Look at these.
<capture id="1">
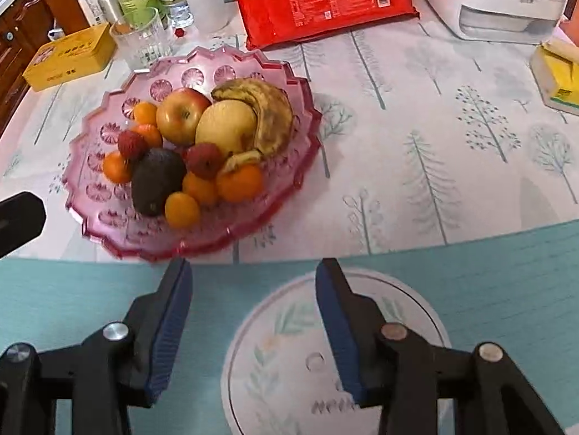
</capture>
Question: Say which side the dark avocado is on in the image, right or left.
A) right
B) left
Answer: B

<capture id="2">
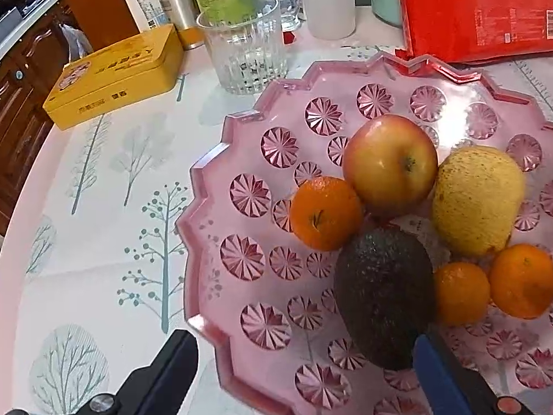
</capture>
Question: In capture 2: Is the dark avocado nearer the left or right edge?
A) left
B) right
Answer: B

